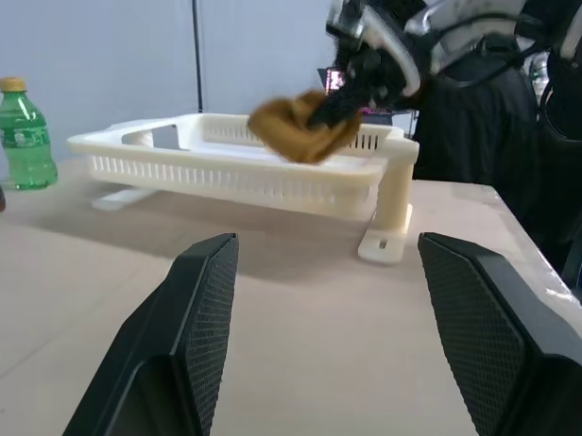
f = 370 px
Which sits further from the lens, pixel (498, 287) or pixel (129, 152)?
pixel (129, 152)
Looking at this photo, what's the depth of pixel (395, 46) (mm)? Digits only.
301
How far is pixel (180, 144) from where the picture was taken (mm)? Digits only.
600
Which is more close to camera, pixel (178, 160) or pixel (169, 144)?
pixel (178, 160)
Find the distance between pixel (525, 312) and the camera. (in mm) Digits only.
62
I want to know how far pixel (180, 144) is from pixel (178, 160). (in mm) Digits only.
248
